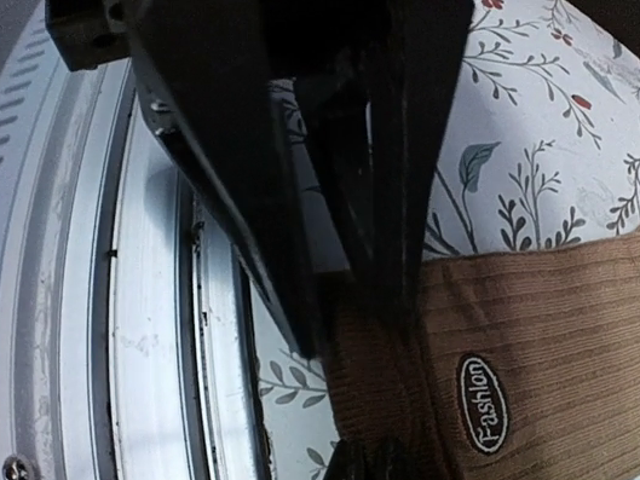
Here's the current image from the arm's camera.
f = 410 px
**Question:** Hey, can you tell whether the gripper is left or right of the oval label in this picture?
**Answer:** left

**Question:** Assess: does a 0.03 m forward motion of the gripper take the fingertips past the oval label?
**Answer:** yes

**Question:** I need the brown knit at the oval label. Do I move it left or right in the picture?
**Answer:** left

**Question:** If the gripper moves 0.06 m straight forward, do its fingertips overshoot the position level with the brown knit?
**Answer:** yes

